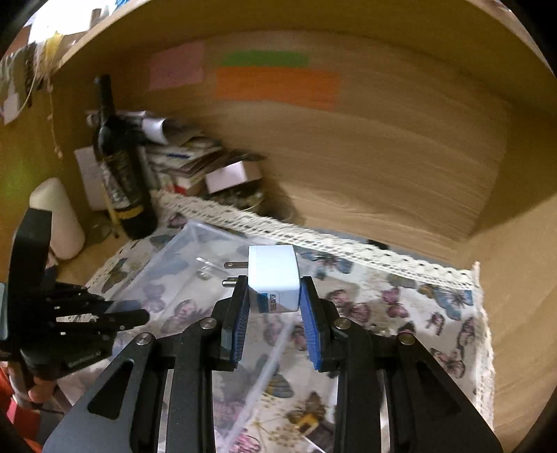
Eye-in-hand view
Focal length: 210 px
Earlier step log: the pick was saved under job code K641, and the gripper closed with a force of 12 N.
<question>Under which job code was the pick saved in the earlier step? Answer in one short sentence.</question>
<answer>The pick was saved under job code K641.</answer>
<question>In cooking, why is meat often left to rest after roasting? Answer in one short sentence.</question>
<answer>Resting helps the meat hold on to its juices when it is cut.</answer>
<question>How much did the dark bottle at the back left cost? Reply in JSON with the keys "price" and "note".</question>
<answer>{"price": null, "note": "The bottle's price can't be told from the photo."}</answer>
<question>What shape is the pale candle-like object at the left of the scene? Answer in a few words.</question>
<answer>An upright cylinder</answer>
<question>Depth of the box at (181, 264) from the viewer? Use a full sentence.</question>
<answer>The picture puts the box at (181, 264) at a depth of 29.2 centimetres.</answer>
<question>From this vantage point, how far off is the white travel adapter plug at (272, 275)? Use a full sentence.</question>
<answer>Relative to the camera, the white travel adapter plug at (272, 275) sits at a depth of 11.6 centimetres.</answer>
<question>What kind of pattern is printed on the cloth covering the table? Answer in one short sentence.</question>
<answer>The cloth has a floral pattern with flowers and leaves.</answer>
<question>From the camera, how far is the point at (264, 240)? Use a full sentence.</question>
<answer>Looking through the camera, the point at (264, 240) is about 33.7 centimetres away.</answer>
